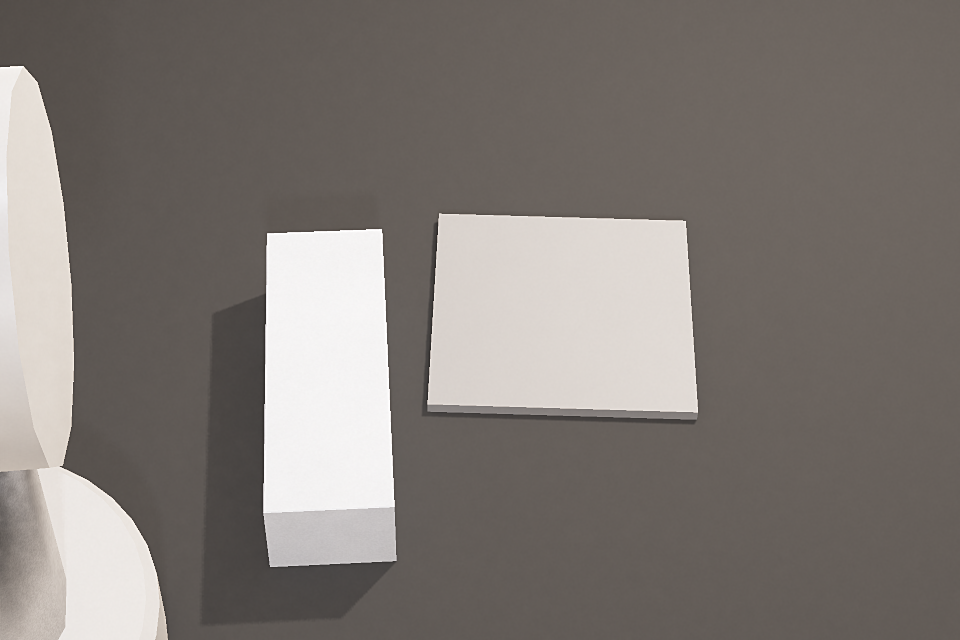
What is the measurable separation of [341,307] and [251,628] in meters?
0.128

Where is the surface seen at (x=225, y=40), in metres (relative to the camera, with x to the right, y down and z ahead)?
(-0.117, -0.129, 0.864)

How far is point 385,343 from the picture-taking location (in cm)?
69.7

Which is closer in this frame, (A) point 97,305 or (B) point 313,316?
(B) point 313,316

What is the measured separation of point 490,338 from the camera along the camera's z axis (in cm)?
73.8

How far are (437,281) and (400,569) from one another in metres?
0.137

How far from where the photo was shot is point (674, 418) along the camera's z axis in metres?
0.717

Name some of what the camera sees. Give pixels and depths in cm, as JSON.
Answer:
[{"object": "tile", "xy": [562, 318], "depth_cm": 74.6}]

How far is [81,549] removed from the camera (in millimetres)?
632

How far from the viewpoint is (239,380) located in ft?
2.388

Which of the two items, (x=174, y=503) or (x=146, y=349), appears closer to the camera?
(x=174, y=503)

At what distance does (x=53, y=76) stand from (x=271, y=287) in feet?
0.650

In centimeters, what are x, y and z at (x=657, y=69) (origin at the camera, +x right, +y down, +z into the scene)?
(8.1, -11.4, 85.5)

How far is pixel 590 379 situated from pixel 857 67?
0.232 metres

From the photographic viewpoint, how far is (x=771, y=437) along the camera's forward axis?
0.712m

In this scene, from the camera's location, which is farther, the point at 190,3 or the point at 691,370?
the point at 190,3

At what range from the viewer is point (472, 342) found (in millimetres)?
736

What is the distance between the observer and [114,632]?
0.610 m
